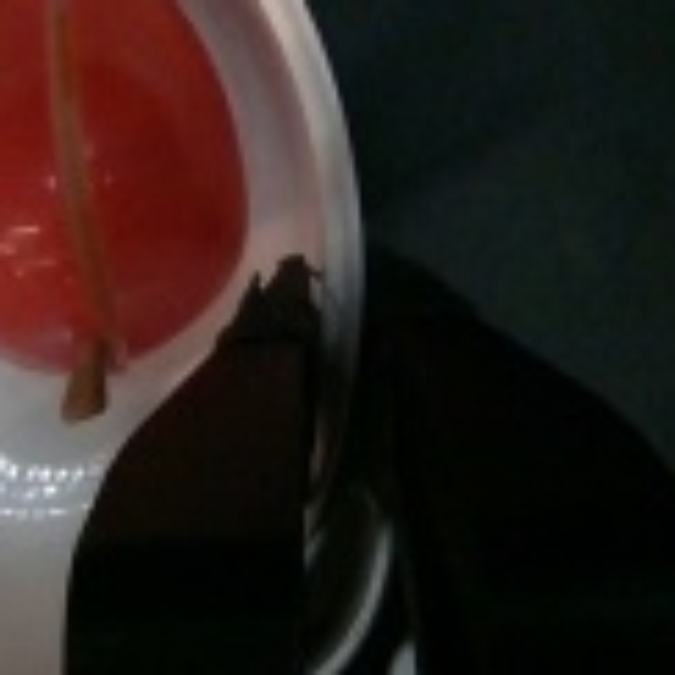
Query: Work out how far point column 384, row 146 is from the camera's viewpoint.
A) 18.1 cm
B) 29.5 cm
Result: A) 18.1 cm
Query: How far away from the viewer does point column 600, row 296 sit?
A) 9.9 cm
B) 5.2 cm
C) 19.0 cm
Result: C) 19.0 cm
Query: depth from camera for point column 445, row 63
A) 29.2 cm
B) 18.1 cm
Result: B) 18.1 cm
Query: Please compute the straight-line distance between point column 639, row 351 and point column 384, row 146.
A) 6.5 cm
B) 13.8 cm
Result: A) 6.5 cm
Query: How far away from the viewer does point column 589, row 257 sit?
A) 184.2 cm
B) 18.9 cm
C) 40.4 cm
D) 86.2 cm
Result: B) 18.9 cm
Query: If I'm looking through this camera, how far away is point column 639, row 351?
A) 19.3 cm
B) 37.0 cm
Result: A) 19.3 cm
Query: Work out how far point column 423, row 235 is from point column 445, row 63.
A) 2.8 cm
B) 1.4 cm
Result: A) 2.8 cm
